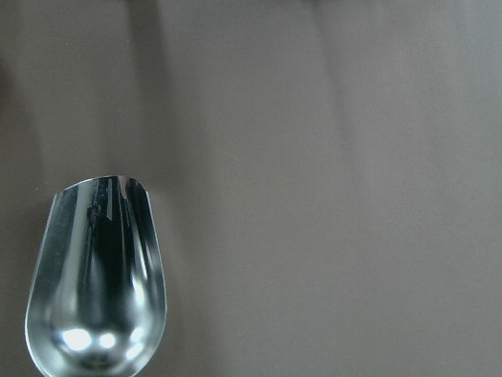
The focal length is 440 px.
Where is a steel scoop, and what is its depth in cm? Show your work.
Location: (98, 304)
Opposite edges: (33, 276), (163, 276)
Span in pixels = 163 - 33 = 130 px
Real span ≈ 9.1 cm
Distance from the camera = focal length × real span / span in pixels = 440 × 9.1 / 130 = 30.8 cm
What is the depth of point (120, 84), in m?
0.35
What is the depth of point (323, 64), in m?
0.36
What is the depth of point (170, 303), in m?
0.35
